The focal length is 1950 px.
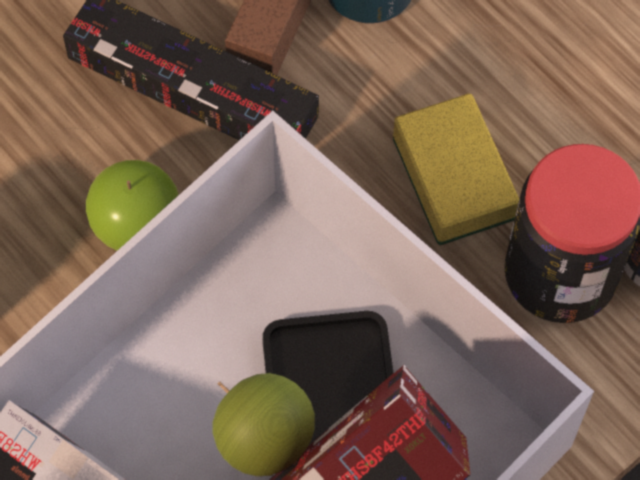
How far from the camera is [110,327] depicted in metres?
1.407

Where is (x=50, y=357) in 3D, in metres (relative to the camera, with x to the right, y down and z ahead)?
(-0.188, 0.082, 1.356)

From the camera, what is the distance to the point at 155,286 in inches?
55.93

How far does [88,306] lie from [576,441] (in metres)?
0.364

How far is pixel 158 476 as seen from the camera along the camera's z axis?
4.555ft

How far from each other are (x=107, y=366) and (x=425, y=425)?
0.332 metres

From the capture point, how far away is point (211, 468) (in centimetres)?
139.1

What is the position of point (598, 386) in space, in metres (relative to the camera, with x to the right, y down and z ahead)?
(0.203, 0.107, 1.421)

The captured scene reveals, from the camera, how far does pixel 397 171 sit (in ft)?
4.890

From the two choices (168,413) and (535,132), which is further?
(535,132)

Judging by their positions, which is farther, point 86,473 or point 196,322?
point 196,322

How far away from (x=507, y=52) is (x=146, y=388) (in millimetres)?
393

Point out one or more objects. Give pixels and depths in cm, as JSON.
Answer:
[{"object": "sponge", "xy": [455, 169], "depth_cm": 145.2}, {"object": "box", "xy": [184, 70], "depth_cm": 148.2}]

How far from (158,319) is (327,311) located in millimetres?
125

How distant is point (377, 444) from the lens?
3.856ft

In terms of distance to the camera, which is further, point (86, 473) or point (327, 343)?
point (327, 343)

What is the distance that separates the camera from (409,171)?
147.8 cm

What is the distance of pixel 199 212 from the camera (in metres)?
1.386
